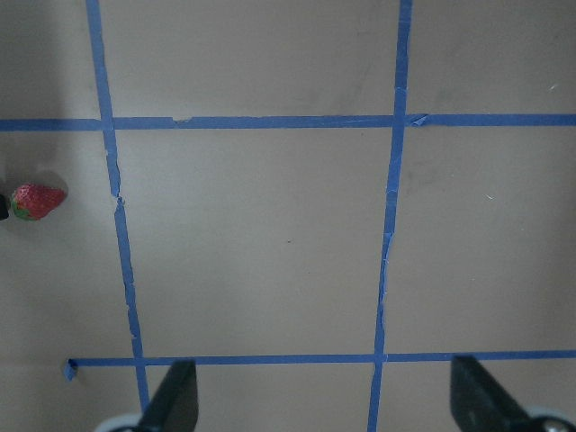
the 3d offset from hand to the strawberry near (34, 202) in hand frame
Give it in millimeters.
left: 222 millimeters, then up: 51 millimeters, then forward: 184 millimeters

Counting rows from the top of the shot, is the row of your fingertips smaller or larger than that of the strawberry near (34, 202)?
larger

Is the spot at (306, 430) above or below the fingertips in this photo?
below

